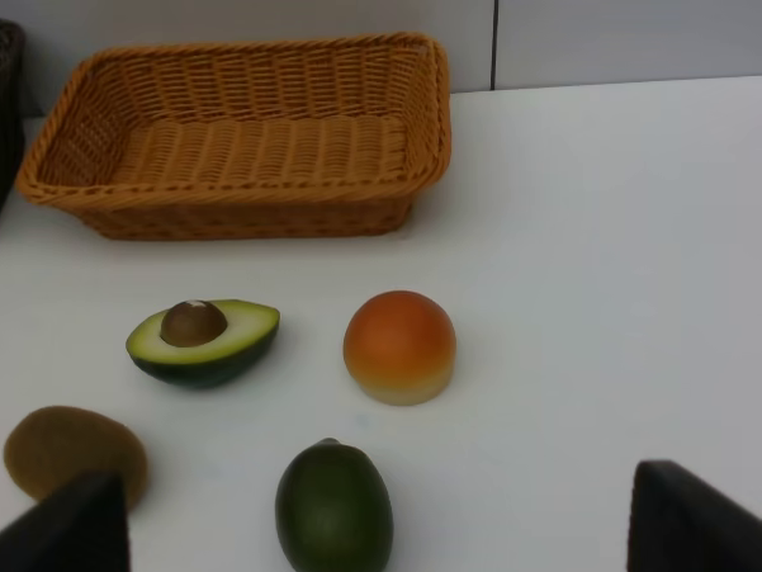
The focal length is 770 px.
Q1. Determine the axial distance between the fingertips and the brown kiwi @ (61, 443). In mm, please.
A1. 246 mm.

Q2. Teleop check — nudging the hand 400 mm forward, would it still be short of the avocado @ (332, 504)? Write 1 for yes and 0 for no.
A2. 0

Q3. From the wrist cam's point of view, where is the avocado @ (332, 504) relative to the gripper's aim, horizontally and vertically (mm)?
A3. Left by 9 mm; down by 146 mm.

Q4. which way to nudge the arm for the brown kiwi @ (61, 443), left or right
A4. Left.

